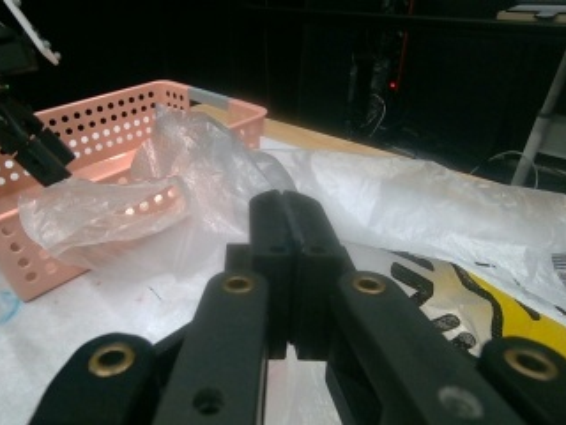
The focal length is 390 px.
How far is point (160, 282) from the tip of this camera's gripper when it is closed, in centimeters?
22.8

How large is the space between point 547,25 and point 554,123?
0.730m

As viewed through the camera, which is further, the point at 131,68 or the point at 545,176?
the point at 545,176

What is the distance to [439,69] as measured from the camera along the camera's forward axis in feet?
5.930

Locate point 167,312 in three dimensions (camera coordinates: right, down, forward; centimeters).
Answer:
(-8.8, 7.6, 28.6)

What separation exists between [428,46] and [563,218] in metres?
1.747

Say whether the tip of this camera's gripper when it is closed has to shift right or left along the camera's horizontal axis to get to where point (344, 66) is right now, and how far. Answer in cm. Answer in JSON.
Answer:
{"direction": "right", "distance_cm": 25.9}

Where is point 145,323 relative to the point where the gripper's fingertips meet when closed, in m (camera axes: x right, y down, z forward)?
(-0.101, 0.076, 0.164)

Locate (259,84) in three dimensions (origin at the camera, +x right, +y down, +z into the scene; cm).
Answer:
(-10.4, -54.5, 162.9)

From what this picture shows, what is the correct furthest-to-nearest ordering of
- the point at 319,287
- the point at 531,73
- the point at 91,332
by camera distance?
the point at 531,73
the point at 91,332
the point at 319,287

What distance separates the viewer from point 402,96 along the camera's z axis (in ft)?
6.634

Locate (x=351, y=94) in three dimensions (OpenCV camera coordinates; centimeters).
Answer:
(32.8, -57.5, 191.0)

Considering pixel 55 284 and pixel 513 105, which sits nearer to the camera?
pixel 55 284

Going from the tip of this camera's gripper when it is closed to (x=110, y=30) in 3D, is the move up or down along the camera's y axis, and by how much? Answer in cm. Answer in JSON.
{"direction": "up", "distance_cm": 55.7}

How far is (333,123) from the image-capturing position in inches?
71.56

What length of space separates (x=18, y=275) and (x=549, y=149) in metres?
1.752

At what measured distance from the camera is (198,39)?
140.0cm

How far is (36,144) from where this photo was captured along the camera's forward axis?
0.953 ft

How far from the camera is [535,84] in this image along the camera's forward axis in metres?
1.488

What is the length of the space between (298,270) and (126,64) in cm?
132.3

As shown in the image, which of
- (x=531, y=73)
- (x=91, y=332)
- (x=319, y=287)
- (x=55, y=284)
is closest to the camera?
(x=319, y=287)

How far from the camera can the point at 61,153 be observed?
1.221 ft

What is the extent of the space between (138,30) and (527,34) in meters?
1.068

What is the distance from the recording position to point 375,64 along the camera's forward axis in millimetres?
1957

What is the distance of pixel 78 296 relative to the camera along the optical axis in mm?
297

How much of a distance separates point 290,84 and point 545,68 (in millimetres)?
937

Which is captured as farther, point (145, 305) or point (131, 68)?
point (131, 68)
